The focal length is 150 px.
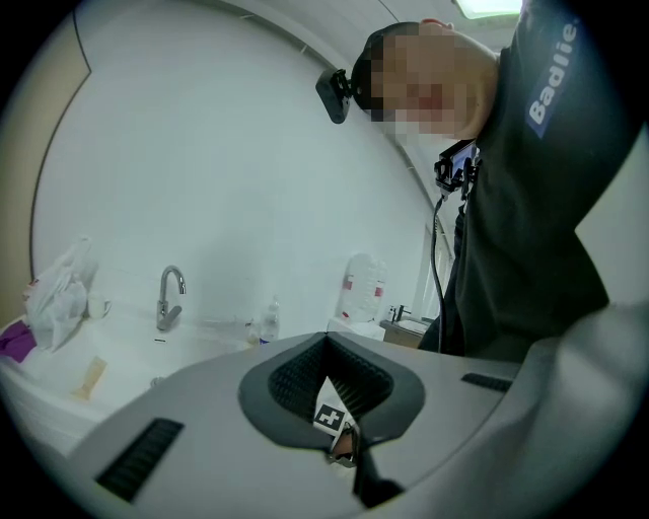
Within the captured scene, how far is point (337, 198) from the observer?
1010mm

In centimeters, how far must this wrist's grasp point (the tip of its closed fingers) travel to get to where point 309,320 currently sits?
89.2

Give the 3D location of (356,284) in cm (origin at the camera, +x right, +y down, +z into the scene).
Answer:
(21.8, 16.2, 102.6)

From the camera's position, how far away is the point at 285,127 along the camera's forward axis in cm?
69.8

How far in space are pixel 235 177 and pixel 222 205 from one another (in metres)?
0.143

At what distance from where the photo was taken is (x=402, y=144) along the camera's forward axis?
5.127 feet

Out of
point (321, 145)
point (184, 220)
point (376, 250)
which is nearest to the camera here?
point (184, 220)

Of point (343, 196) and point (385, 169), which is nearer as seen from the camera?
point (343, 196)

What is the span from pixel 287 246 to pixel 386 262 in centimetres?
111.8

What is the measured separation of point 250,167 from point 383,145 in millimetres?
1533

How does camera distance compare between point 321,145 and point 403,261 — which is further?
point 403,261

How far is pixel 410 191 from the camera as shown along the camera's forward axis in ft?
6.230

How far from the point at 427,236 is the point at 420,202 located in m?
0.726

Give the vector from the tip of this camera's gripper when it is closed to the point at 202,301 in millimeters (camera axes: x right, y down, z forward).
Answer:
(-528, 121, 429)

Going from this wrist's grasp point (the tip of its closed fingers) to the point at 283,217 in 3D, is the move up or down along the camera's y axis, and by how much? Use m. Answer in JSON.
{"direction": "up", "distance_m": 0.280}

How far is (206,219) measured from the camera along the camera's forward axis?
0.531m

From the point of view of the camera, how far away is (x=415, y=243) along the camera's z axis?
2.103 metres

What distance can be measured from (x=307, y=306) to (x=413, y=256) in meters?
1.866

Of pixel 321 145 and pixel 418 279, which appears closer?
pixel 321 145

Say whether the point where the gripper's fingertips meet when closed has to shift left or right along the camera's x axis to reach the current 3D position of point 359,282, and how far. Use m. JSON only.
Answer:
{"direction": "right", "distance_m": 0.228}

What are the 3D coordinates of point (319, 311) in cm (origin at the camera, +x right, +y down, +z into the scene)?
(-3.0, 33.9, 98.3)

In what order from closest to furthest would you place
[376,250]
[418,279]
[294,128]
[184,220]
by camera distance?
[184,220] < [294,128] < [376,250] < [418,279]

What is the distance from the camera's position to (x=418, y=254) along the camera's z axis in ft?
7.341

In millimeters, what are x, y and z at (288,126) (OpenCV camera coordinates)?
(-209, -784, 708)

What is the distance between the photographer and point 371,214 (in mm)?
1294

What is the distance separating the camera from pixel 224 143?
1.706 ft

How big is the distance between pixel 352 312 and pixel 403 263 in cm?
119.3
